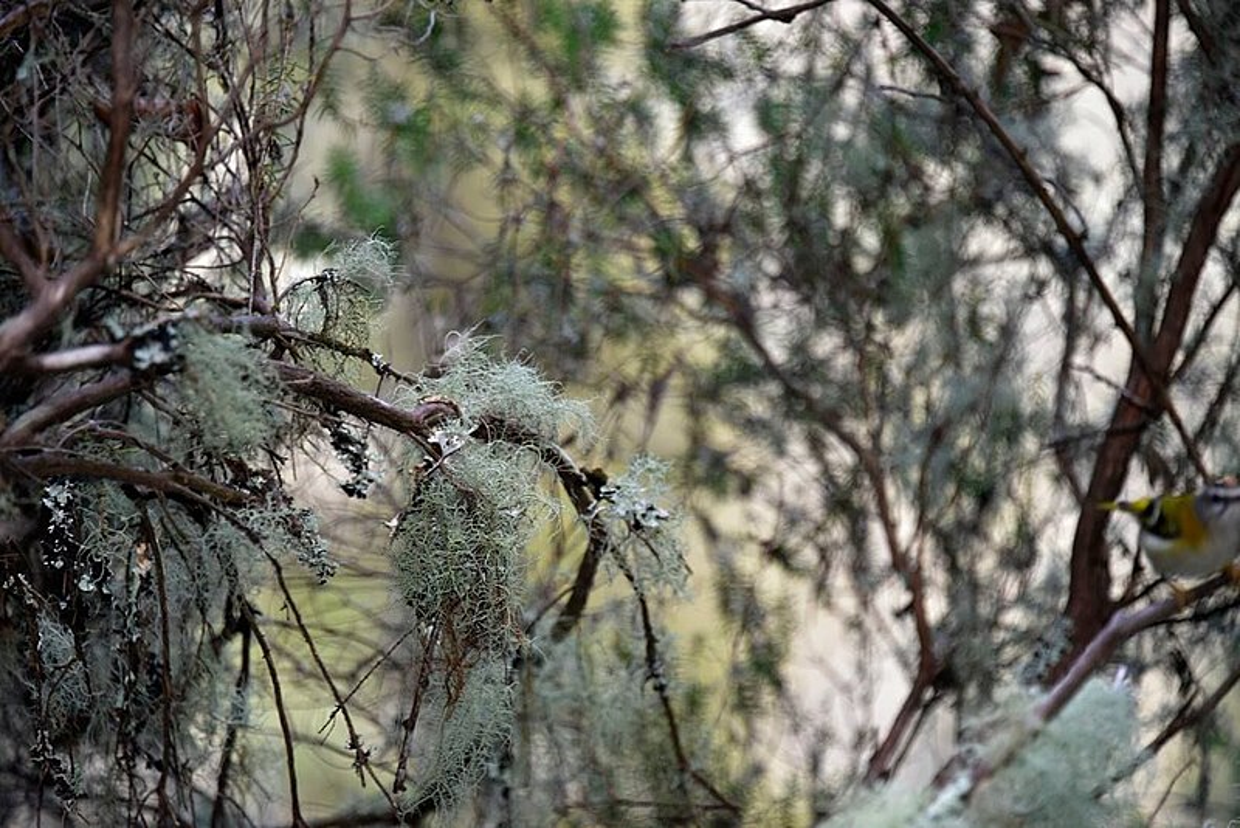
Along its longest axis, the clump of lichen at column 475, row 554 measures 17.0 centimeters.
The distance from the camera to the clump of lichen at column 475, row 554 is 84.3 centimeters.
